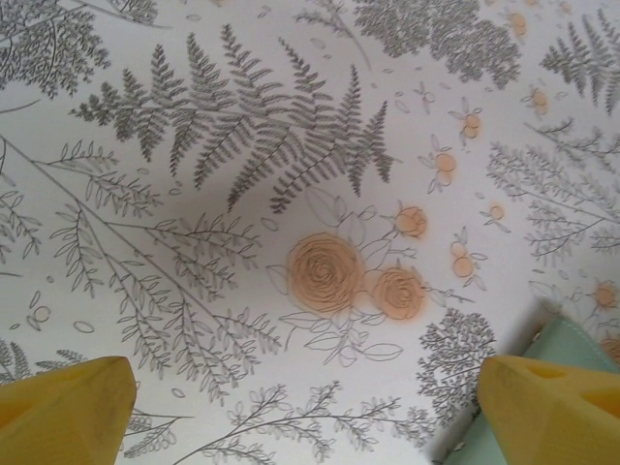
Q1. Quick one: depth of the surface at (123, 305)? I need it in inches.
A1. 6.3 in.

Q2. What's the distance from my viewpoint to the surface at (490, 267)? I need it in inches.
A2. It's 8.4 in away.

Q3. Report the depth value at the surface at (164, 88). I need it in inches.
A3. 7.2 in from the camera.

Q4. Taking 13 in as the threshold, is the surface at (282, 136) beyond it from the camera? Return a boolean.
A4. False

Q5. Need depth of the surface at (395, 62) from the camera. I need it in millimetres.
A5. Its depth is about 226 mm.

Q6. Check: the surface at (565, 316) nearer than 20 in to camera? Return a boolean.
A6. True

